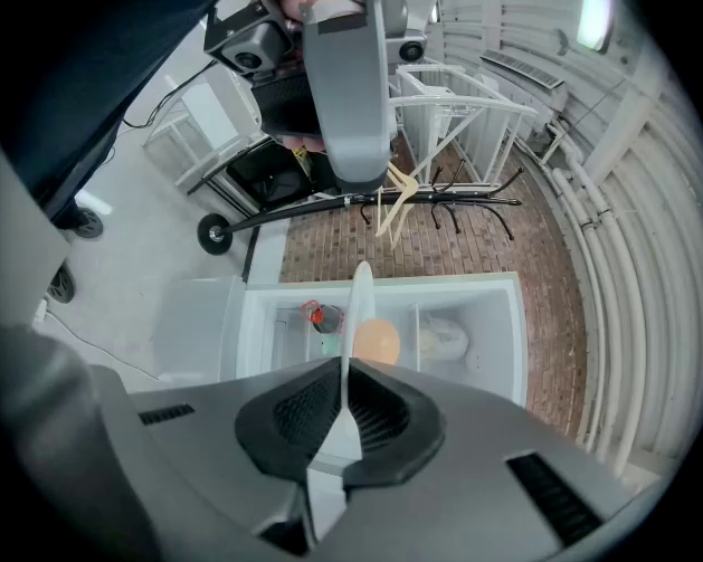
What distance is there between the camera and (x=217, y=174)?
72.4cm

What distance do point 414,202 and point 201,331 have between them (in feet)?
3.080

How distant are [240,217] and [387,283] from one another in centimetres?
122.5

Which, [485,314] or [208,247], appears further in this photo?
[208,247]

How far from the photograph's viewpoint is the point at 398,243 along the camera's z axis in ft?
3.607

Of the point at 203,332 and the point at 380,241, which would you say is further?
the point at 380,241

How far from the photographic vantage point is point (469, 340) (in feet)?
1.704

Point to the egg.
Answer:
(377, 340)

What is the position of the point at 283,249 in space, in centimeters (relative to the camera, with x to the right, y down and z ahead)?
(-50.4, -23.0, 118.9)

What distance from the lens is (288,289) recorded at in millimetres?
487

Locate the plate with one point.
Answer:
(359, 315)

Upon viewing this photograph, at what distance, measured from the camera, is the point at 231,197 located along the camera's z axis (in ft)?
2.961

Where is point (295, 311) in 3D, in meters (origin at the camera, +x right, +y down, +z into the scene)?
(-0.199, 0.108, 0.584)

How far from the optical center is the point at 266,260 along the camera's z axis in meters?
1.182

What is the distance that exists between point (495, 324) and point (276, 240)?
1360 millimetres

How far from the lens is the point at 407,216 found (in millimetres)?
1144

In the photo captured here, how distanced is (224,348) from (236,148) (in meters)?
0.919

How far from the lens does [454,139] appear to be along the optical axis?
4.046 feet
